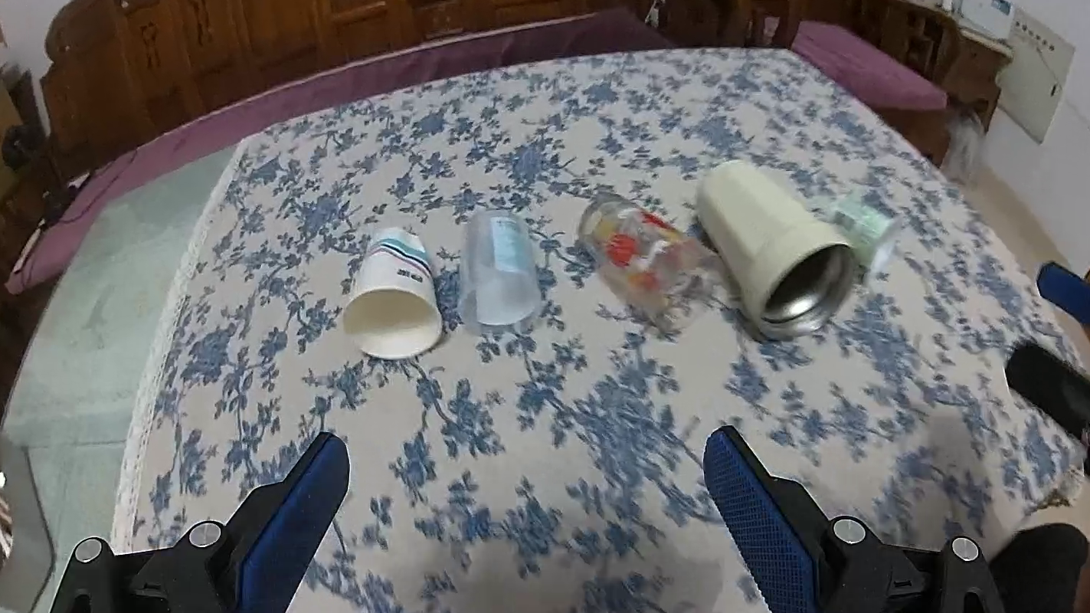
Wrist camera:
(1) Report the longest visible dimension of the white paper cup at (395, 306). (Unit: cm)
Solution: 9.0cm
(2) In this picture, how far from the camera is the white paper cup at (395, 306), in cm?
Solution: 31.2cm
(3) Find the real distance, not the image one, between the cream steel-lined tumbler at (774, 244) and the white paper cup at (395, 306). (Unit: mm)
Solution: 257mm
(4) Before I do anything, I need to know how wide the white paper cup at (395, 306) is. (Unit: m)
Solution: 0.064m
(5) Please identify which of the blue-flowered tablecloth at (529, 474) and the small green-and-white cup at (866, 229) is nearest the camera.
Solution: the blue-flowered tablecloth
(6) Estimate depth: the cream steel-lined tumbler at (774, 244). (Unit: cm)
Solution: 27.8cm
